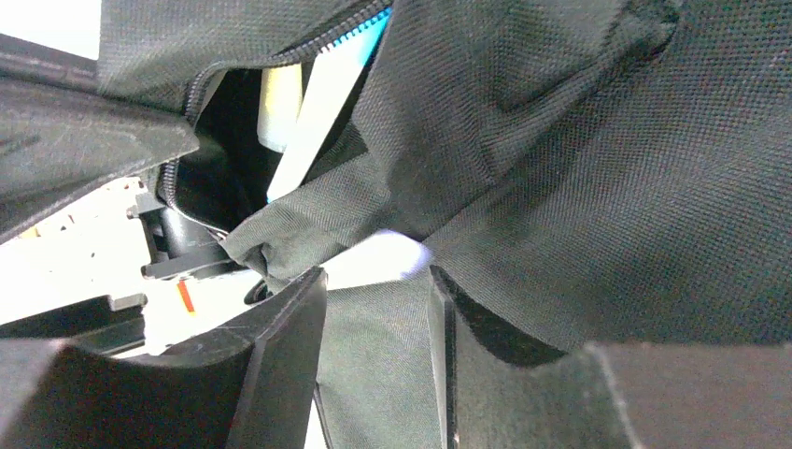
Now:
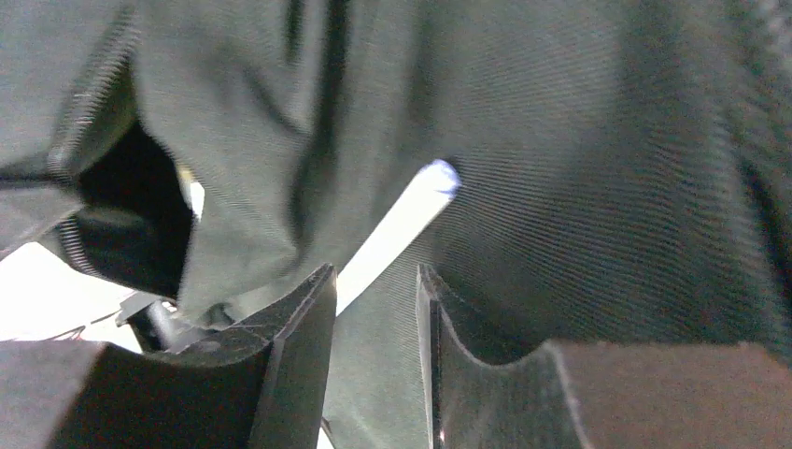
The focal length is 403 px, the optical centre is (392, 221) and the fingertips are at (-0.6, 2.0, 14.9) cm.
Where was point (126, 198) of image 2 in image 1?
[219, 125]
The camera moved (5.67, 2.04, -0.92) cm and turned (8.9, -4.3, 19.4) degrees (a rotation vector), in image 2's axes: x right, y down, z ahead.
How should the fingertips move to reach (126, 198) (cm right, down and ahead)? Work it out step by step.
Match in image 1: (219, 125)
Lens distortion: small
Corrected for the turn = (219, 125) rotated by (-8.9, 4.3, -19.4) degrees = (245, 245)
Shift in x = 245 - 126 = 119 px
Pixels from centre = 245 - 392 = -147 px
Depth = (focal length * move right - pixels from centre * move ahead) / shift = (403 * 5.67 - (-147) * (-0.92)) / 119 = (2285.01 - 135.24) / 119 = 2149.77 / 119 = 18.1 cm
Right of the camera = (x - centre x) * depth / focal length = (126 - 392) * 18.1 / 403 = -11.9 cm
Down from the camera = (y - centre y) * depth / focal length = (198 - 221) * 18.1 / 403 = -1.0 cm
Offset = (right, down, depth) - fingertips = (-11.9, -1.0, 18.1) - (-0.6, 2.0, 14.9) = (-11.3, -3.0, 3.2) cm
Between the fingers? no
